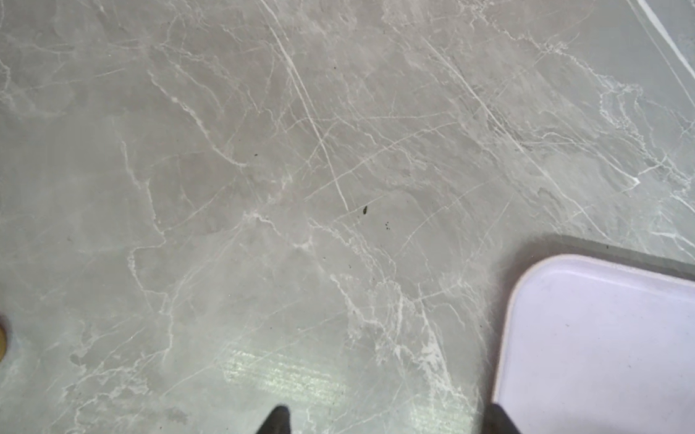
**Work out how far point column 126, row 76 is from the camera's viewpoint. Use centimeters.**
26.8

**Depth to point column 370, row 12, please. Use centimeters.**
25.4

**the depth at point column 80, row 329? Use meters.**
0.254

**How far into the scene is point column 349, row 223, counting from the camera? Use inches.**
9.5

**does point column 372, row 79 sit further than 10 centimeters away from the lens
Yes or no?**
Yes

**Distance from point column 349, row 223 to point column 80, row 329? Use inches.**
6.3

